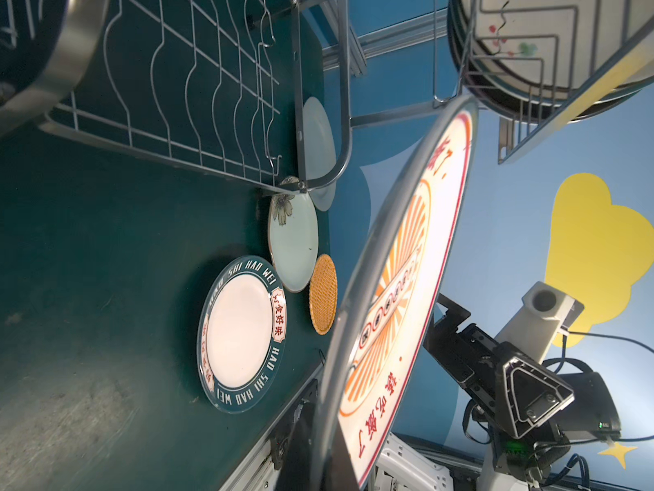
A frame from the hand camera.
the depth at the pale flower plate at 294,246? [cm]
52.8 cm
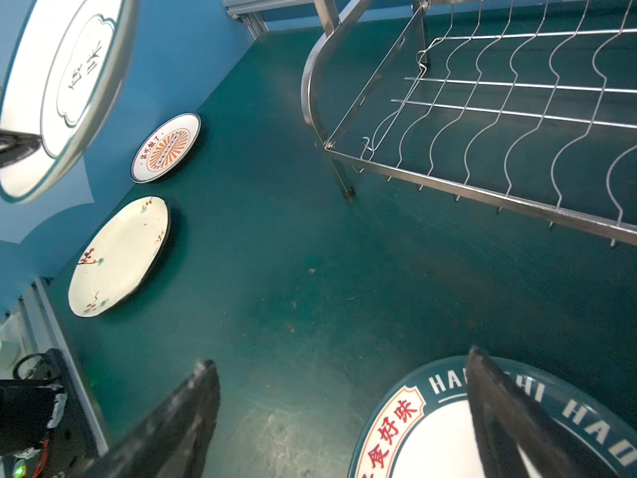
the depth at the point at 630,364? [cm]
17.7 cm
